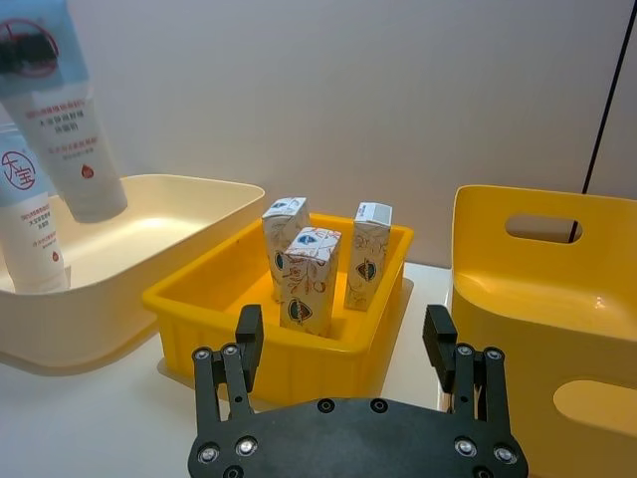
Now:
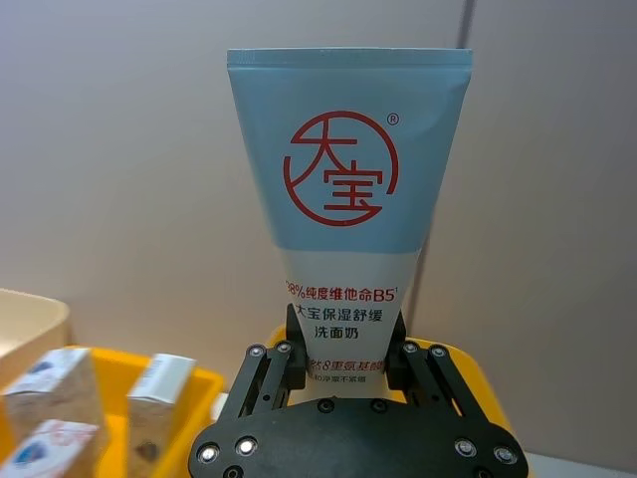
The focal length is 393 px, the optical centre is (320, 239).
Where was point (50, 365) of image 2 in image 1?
[285, 204]
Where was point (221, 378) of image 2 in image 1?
[411, 231]
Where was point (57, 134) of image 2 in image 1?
[255, 34]
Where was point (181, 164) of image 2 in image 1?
[365, 45]
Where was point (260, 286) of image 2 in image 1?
[435, 155]
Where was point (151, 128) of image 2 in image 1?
[339, 15]
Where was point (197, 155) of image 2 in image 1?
[380, 34]
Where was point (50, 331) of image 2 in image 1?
[258, 201]
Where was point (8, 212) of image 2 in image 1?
[214, 111]
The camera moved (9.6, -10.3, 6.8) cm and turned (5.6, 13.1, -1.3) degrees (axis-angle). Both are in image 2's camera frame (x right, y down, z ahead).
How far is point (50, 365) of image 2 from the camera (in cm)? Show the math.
Same point in image 1: (285, 204)
Lens distortion: small
With the camera's turn undone = (285, 204) rotated by (-5.6, -13.1, 1.3) degrees = (192, 240)
Shift in x = 192 - 50 = 142 px
Pixels from centre = 192 - 320 = -128 px
Depth = (focal length * move right - pixels from centre * move ahead) / shift = (393 * 9.6 - (-128) * 6.8) / 142 = (3772.8 - (-870.4)) / 142 = 4643.2 / 142 = 32.7 cm
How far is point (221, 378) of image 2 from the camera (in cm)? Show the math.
Same point in image 1: (411, 231)
Lens distortion: small
With the camera's turn undone = (411, 231) rotated by (-5.6, -13.1, 1.3) degrees = (319, 270)
Shift in y = 270 - 378 = -108 px
Pixels from centre = 270 - 239 = 31 px
Depth = (focal length * move down - pixels from centre * move ahead) / shift = (393 * (-10.3) - 31 * 6.8) / (-108) = (-4047.9 - 210.8) / (-108) = -4258.7 / (-108) = 39.4 cm
